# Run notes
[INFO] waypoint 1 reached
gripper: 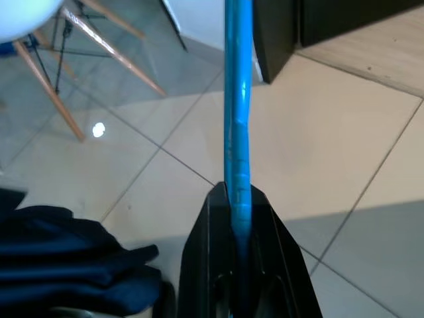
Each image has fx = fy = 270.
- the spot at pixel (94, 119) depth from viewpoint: 1128 millimeters
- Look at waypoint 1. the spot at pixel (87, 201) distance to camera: 984 millimeters
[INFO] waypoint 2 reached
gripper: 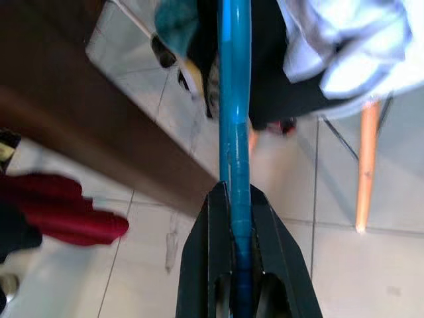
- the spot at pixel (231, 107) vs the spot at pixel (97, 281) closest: The spot at pixel (231, 107)
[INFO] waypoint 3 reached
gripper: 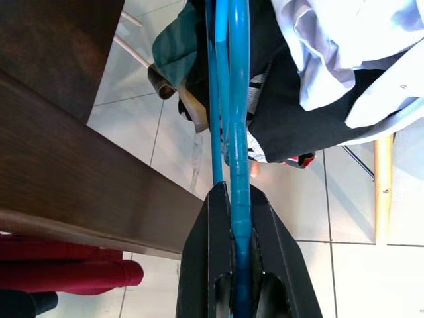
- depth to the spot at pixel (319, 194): 687 millimeters
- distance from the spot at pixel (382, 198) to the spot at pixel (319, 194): 139 millimeters
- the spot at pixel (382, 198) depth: 614 millimeters
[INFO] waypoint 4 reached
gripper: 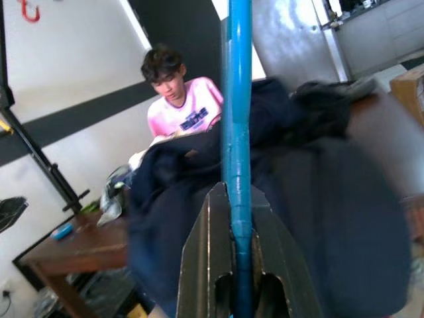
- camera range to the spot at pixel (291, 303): 61 millimeters
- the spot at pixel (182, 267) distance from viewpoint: 70 millimeters
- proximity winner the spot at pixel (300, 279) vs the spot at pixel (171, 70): The spot at pixel (300, 279)
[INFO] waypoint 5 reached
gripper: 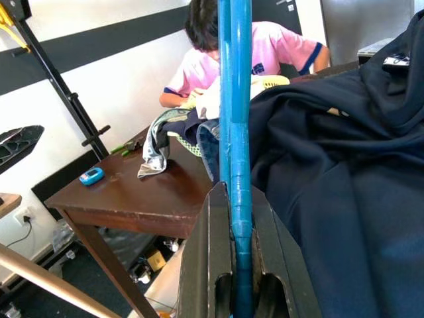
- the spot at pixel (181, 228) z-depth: 391 millimeters
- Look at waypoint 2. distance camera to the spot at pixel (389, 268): 583 millimeters
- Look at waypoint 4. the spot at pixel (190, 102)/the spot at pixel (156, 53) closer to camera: The spot at pixel (156, 53)
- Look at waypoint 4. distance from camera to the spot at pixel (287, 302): 61 millimeters
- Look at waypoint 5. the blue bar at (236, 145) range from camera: 87 millimeters
